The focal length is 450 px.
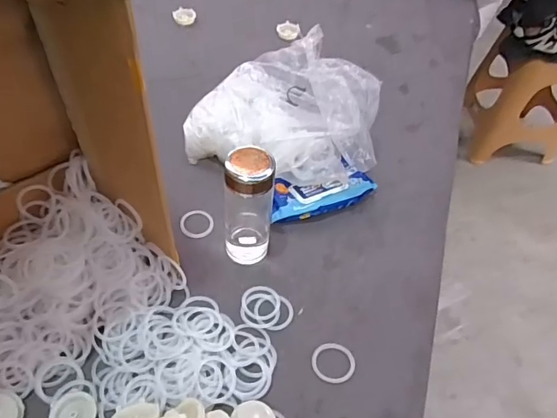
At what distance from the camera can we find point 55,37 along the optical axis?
461mm

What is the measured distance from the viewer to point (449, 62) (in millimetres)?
1166

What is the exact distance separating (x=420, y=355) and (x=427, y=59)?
0.78m

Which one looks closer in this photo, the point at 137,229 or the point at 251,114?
the point at 137,229

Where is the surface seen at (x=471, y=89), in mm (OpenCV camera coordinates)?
(796, -493, 1980)

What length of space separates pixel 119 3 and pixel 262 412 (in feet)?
1.56

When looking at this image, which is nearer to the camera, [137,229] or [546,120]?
[137,229]

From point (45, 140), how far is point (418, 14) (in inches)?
43.26

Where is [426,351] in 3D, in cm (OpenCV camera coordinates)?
(21.4, 20.8, 66.3)

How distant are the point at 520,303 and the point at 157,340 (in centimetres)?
140.5

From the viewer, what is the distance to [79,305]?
61.0 centimetres

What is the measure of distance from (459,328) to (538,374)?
256mm

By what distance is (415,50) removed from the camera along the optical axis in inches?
46.45

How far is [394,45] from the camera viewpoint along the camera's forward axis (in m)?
1.18

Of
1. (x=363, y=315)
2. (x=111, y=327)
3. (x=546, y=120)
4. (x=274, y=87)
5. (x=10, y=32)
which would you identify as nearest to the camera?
(x=10, y=32)

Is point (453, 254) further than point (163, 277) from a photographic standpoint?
Yes

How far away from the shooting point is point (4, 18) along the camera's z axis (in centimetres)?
51.6

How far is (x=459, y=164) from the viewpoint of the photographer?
2.10m

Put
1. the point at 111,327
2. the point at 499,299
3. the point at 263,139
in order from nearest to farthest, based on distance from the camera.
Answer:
1. the point at 111,327
2. the point at 263,139
3. the point at 499,299

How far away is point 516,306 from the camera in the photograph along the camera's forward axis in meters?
1.59

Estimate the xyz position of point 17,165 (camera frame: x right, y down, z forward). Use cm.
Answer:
(-35.5, -5.9, 59.2)

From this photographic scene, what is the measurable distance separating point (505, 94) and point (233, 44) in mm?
1251

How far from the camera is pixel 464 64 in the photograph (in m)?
1.16
